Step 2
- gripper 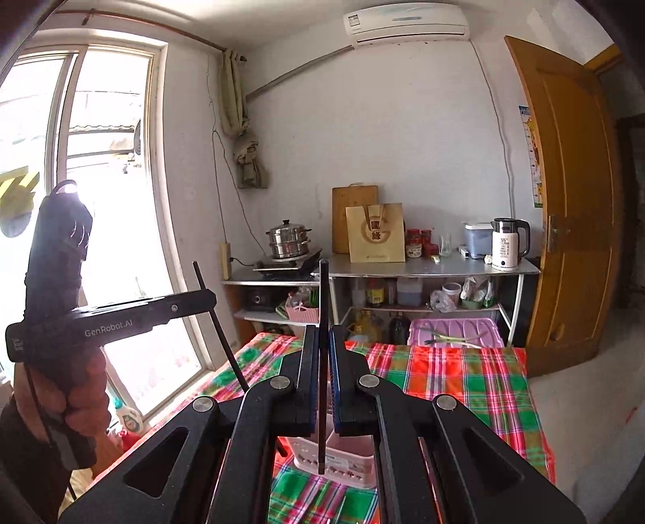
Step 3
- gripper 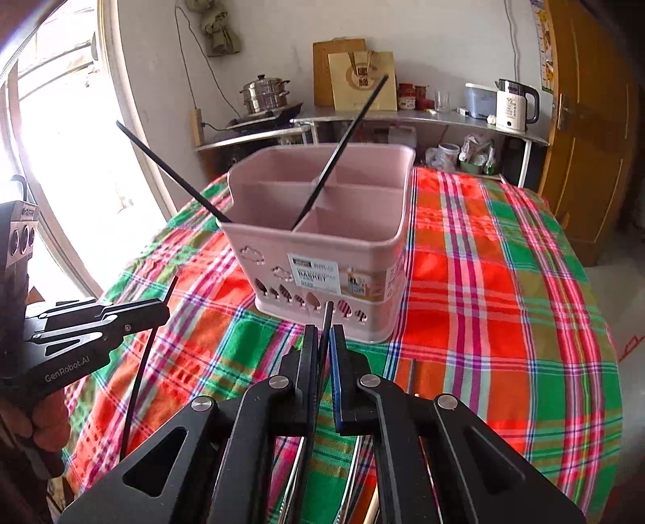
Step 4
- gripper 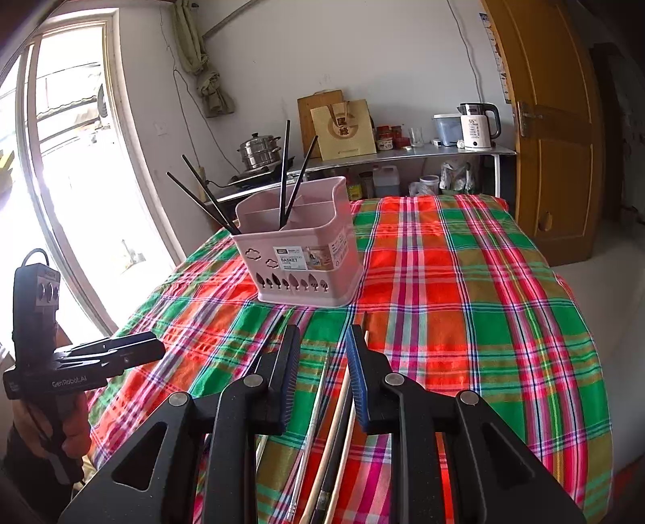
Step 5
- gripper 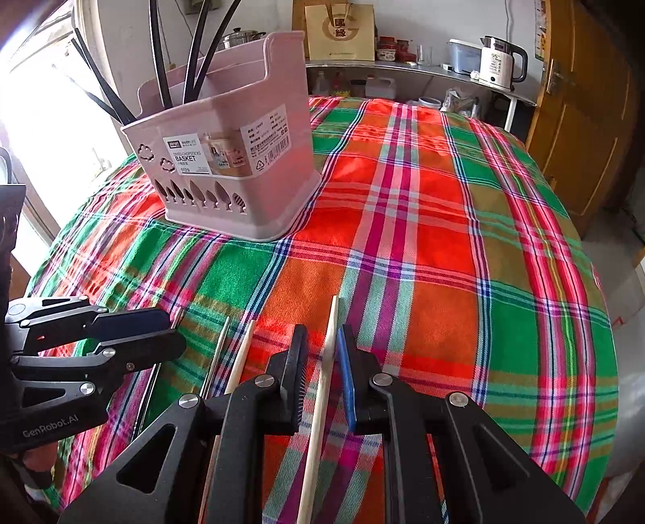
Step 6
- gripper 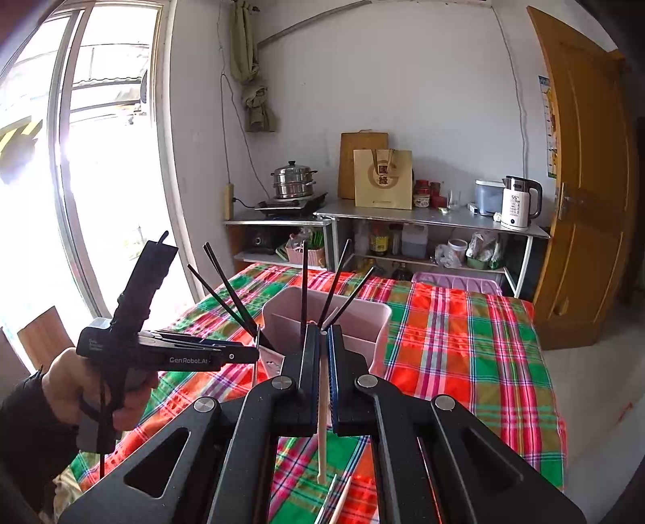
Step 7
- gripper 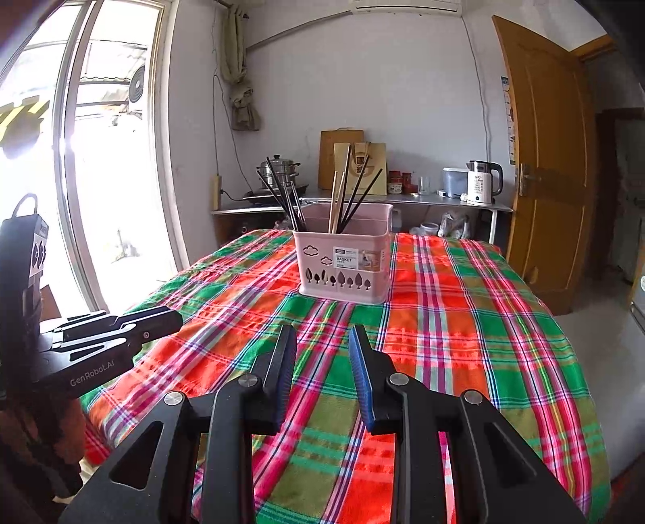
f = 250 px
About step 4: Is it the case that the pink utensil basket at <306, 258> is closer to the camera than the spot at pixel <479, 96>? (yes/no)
Yes.
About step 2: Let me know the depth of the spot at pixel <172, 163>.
1.157m.
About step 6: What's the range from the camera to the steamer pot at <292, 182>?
1.394m.
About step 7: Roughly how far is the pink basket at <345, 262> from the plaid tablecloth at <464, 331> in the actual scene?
0.202m.
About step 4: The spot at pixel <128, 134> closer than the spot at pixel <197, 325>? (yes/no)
No.
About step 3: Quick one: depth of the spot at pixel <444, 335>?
0.200m.
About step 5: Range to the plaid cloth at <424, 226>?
0.173m.
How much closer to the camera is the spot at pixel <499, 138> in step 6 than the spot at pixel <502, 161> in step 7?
0.239m.
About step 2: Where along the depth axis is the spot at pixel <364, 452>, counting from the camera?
0.288m.
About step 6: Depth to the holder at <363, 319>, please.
0.303m.
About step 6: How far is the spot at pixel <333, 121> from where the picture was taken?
1.436m.
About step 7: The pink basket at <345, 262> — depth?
0.373m.
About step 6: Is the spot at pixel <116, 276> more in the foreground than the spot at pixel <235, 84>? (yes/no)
No.
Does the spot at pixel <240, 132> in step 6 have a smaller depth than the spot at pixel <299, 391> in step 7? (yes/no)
No.
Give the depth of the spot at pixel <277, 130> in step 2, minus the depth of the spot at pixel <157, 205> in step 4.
0.385m.
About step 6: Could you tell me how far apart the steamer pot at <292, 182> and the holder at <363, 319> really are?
1.255m.
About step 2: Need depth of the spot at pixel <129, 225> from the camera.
2.000m.
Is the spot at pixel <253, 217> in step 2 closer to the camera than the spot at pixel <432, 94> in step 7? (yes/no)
No.
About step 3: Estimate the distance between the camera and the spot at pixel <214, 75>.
1.111m.
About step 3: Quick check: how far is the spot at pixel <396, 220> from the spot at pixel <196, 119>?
1.478m.
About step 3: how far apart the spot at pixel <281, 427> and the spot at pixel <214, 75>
1.804m.
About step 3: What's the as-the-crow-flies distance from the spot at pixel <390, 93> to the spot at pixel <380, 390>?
1.279m.
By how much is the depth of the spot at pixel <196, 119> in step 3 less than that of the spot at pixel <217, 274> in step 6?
0.437m.
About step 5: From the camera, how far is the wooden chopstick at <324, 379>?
0.116m.
